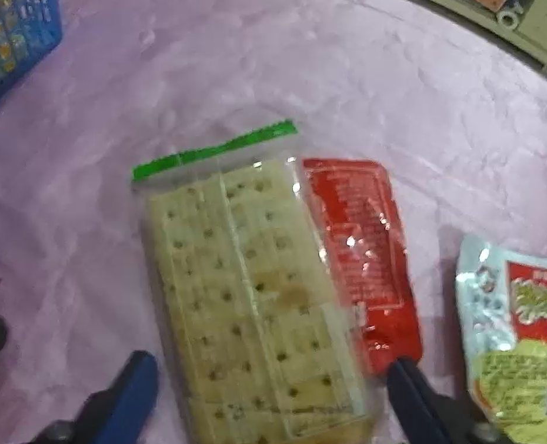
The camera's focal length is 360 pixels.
Prompt: Which one is farther, camera-wise: point 366,8 or point 157,365?
Response: point 366,8

Prompt: Check whether point 500,271 lies at a greater depth than point 360,65.
Response: nope

Prompt: Where along the depth axis is point 353,45, counting from the camera?
Response: 20 centimeters

Prompt: Say the depth of point 546,259.
Response: 14 centimeters

Prompt: Range to point 231,160?
Response: 13 centimeters

